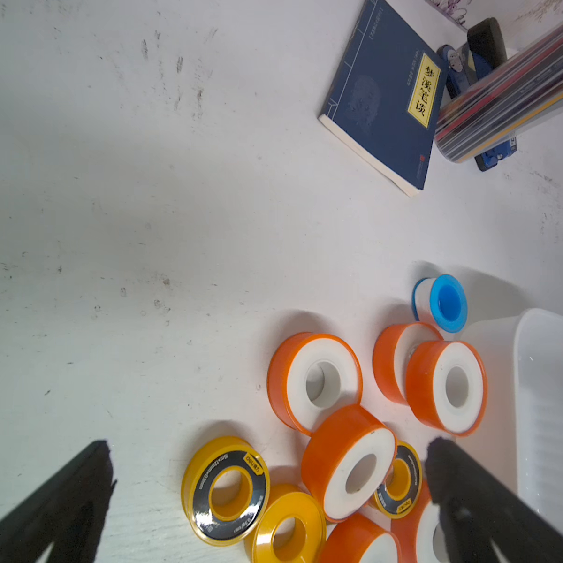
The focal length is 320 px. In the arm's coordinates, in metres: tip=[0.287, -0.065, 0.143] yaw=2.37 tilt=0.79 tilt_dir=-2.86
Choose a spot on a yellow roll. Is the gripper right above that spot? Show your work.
Yellow roll: pixel (220, 522)
Going straight down, the gripper lands at: (191, 394)
Error right in the picture ≈ 0.018 m
Error up in the picture ≈ -0.070 m
Picture right, in the arm's axes = (cos(yaw), sin(yaw)) = (cos(2.37), sin(2.37)) = (-0.717, 0.697)
Picture up, in the arm's axes = (-sin(yaw), cos(yaw)) = (-0.697, -0.717)
Move = error right × picture right + error up × picture up = 0.018 × (-0.717, 0.697) + (-0.070) × (-0.697, -0.717) = (0.036, 0.063) m
Goal = tip + move = (0.287, -0.065) + (0.036, 0.063) = (0.323, -0.002) m
Distance to move = √(0.036² + 0.063²) = 0.073 m
Lined up (within 0.02 m)? 0.073 ≥ 0.02, so no
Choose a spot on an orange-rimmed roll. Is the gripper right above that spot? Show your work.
Orange-rimmed roll: pixel (301, 358)
Going straight down, the gripper lands at: (191, 394)
Error right in the picture ≈ 0.073 m
Error up in the picture ≈ 0.021 m
Picture right, in the arm's axes = (cos(yaw), sin(yaw)) = (cos(2.37), sin(2.37)) = (-0.717, 0.697)
Picture up, in the arm's axes = (-sin(yaw), cos(yaw)) = (-0.697, -0.717)
Move = error right × picture right + error up × picture up = 0.073 × (-0.717, 0.697) + 0.021 × (-0.697, -0.717) = (-0.067, 0.036) m
Goal = tip + move = (0.287, -0.065) + (-0.067, 0.036) = (0.220, -0.029) m
Distance to move = √((-0.067)² + 0.036²) = 0.076 m
Lined up (within 0.02 m)? 0.076 ≥ 0.02, so no
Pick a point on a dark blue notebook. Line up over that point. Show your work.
Dark blue notebook: pixel (383, 104)
Going straight down, the gripper lands at: (191, 394)
Error right in the picture ≈ 0.180 m
Error up in the picture ≈ 0.258 m
Picture right, in the arm's axes = (cos(yaw), sin(yaw)) = (cos(2.37), sin(2.37)) = (-0.717, 0.697)
Picture up, in the arm's axes = (-sin(yaw), cos(yaw)) = (-0.697, -0.717)
Move = error right × picture right + error up × picture up = 0.180 × (-0.717, 0.697) + 0.258 × (-0.697, -0.717) = (-0.309, -0.060) m
Goal = tip + move = (0.287, -0.065) + (-0.309, -0.060) = (-0.022, -0.125) m
Distance to move = √((-0.309)² + (-0.060)²) = 0.315 m
Lined up before the move (within 0.02 m)? 0.315 ≥ 0.02, so no
